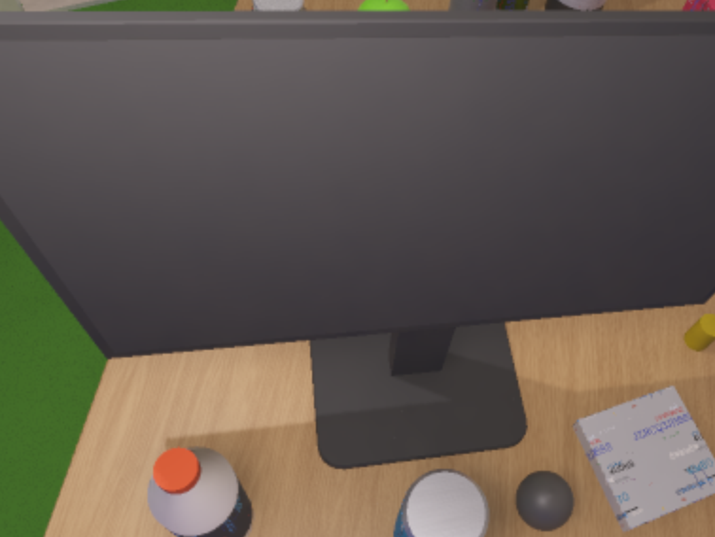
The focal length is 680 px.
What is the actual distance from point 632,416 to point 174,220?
513 mm

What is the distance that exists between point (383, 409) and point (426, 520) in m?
0.167

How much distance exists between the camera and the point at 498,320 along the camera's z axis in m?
0.605

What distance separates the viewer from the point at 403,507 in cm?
55.8

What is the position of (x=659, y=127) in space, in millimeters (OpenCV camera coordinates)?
(181, -85, 390)

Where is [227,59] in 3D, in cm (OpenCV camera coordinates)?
(-5.9, -9.6, 32.5)

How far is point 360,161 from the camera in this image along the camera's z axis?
39.5cm

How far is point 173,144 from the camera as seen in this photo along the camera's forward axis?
37.1cm

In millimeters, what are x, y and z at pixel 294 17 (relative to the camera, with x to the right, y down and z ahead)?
(-27, -111, 310)

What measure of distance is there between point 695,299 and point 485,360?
0.229 meters

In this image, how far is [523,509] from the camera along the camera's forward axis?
623 mm

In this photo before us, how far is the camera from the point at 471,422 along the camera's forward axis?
2.282 ft

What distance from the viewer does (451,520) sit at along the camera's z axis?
1.805 ft

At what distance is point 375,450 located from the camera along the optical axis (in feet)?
2.231

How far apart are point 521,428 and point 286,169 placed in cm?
42.8

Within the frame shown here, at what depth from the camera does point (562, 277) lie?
0.544 m
